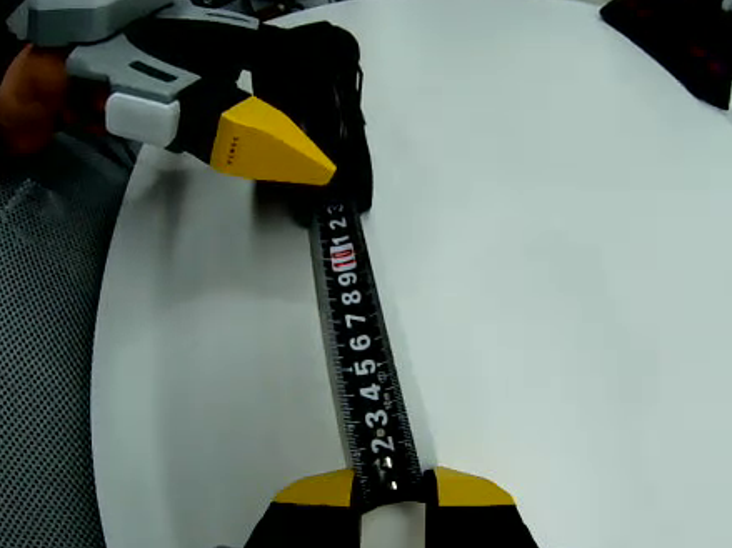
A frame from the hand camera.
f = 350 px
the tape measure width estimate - 0.8 inches
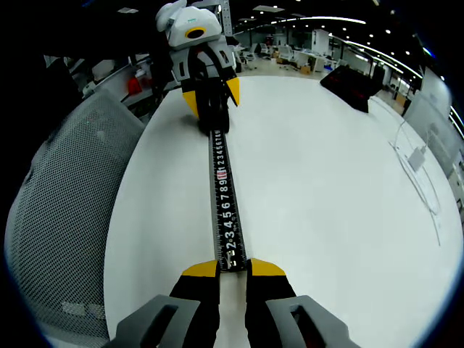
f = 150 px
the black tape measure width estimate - 0.9 inches
